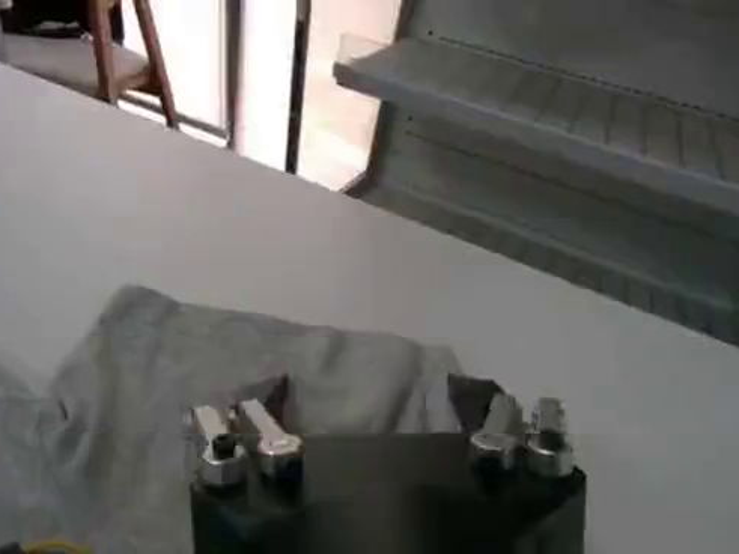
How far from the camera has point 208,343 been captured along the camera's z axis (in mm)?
231

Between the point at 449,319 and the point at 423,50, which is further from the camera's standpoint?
the point at 423,50

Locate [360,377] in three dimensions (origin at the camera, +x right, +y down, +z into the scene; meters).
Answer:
(-0.004, 0.046, 0.230)

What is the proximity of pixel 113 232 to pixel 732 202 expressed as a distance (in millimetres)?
786

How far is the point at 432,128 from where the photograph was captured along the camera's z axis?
1.247m

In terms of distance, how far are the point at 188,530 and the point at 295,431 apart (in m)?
0.053

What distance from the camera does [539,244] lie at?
1.193 metres

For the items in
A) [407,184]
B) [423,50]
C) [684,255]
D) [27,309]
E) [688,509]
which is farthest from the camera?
[407,184]

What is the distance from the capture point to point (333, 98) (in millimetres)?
1565

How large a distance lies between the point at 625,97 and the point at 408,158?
535 millimetres

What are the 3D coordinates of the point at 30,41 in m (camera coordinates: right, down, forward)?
(-0.972, -0.674, 1.409)

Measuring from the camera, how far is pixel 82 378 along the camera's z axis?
0.671 feet

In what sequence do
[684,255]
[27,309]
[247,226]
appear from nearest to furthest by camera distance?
1. [27,309]
2. [247,226]
3. [684,255]

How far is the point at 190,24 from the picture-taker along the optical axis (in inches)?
67.85

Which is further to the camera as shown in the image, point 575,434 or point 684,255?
point 684,255

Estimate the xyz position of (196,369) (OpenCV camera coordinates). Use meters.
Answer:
(-0.077, 0.041, 0.218)

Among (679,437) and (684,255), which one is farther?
(684,255)

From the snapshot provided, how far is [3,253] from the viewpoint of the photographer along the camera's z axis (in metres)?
0.256

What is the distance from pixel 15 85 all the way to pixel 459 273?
1.348ft

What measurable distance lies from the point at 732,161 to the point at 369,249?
0.713m

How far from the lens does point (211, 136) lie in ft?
6.145

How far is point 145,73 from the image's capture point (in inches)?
58.59

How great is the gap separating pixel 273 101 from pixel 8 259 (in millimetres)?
1565
